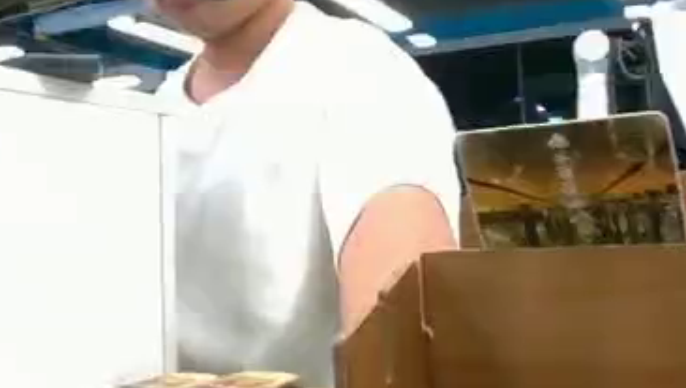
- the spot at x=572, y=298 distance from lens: 20.8 cm
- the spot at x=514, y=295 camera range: 21.5 cm
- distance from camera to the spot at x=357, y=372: 19.2 cm
